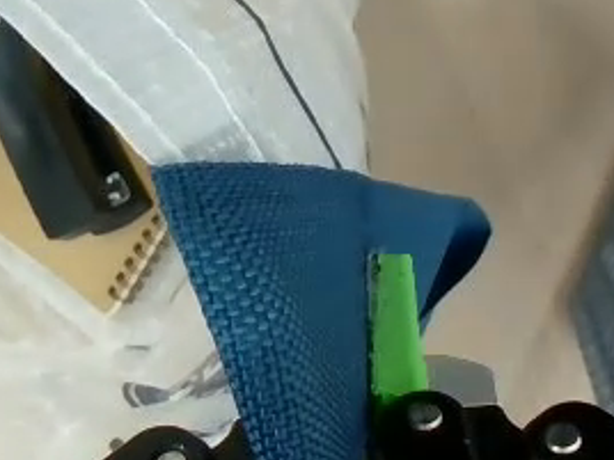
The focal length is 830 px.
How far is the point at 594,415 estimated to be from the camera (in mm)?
104

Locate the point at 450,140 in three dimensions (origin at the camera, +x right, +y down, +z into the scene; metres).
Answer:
(0.060, -0.037, 0.344)

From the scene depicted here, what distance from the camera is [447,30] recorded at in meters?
0.333

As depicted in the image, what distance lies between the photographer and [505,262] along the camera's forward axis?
35.4 cm

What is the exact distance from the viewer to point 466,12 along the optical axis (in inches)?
13.02

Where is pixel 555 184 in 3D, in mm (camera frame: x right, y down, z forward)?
(106, -18, 345)

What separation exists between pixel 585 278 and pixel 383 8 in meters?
0.145

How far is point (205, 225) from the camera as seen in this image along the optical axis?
0.304 ft

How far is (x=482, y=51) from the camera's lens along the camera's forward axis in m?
0.334

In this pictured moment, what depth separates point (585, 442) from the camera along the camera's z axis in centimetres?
10.0

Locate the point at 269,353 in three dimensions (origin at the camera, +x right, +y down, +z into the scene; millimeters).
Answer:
(-4, 14, 95)

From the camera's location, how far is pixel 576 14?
32.8cm

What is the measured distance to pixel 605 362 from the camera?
28.0 cm
